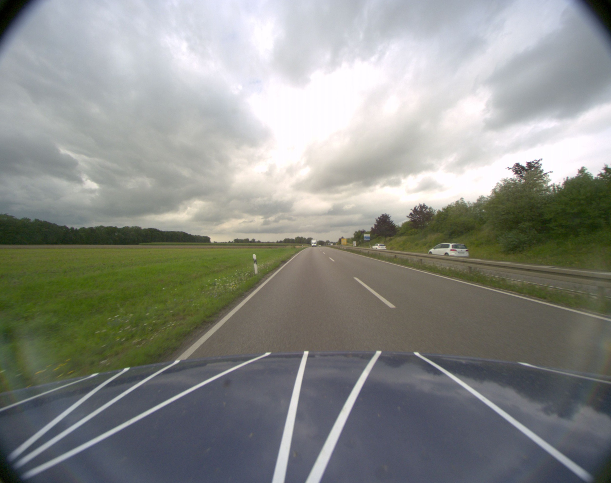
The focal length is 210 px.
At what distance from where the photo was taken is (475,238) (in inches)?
1181

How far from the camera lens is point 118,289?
704 centimetres

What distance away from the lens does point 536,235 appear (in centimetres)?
2064

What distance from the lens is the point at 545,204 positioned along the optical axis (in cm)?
2134

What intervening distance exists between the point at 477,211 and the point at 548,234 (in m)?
13.5

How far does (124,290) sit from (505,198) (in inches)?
1305

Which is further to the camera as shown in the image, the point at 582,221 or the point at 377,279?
the point at 582,221

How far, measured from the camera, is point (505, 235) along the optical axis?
2259cm

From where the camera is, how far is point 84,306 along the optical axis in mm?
5592

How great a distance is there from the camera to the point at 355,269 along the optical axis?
12.4 m

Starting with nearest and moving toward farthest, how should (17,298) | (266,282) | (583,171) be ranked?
(17,298) → (266,282) → (583,171)

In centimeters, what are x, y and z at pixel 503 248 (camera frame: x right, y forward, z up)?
(2121, 2307, -45)

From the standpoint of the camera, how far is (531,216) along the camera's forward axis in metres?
21.6

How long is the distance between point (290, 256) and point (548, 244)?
24.4m

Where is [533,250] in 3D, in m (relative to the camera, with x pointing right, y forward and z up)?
(20.74, 19.63, -0.58)

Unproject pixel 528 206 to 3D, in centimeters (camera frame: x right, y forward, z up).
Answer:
(2156, 2086, 366)

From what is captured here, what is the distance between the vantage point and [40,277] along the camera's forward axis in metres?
7.74

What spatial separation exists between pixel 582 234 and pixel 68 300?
31929mm

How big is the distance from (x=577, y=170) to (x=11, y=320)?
120ft

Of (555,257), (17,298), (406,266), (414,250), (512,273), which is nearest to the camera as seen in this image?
(17,298)

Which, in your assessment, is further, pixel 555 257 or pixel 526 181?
pixel 526 181

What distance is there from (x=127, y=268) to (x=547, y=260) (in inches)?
1178

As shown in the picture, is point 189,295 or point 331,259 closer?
point 189,295
